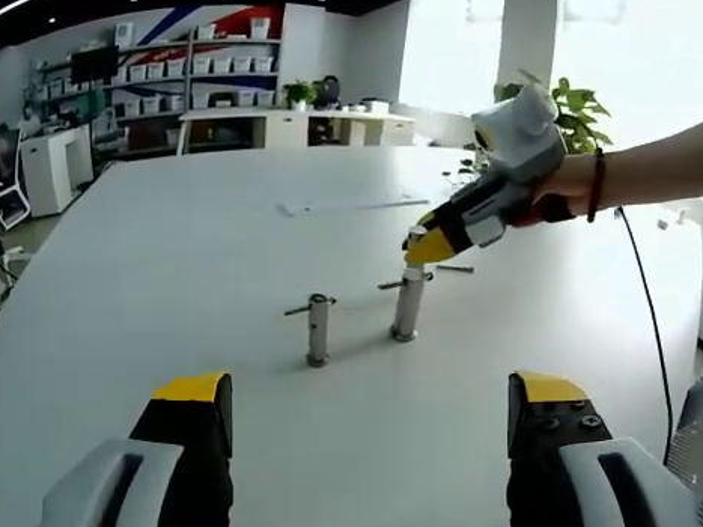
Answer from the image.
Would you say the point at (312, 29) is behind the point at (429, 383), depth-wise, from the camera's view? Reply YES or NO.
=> YES
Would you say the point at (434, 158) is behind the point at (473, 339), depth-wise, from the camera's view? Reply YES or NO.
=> YES
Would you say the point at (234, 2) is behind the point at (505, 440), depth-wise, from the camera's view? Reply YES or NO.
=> YES
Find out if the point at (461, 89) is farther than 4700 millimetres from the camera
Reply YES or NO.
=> NO
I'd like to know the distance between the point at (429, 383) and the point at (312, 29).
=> 5727 millimetres
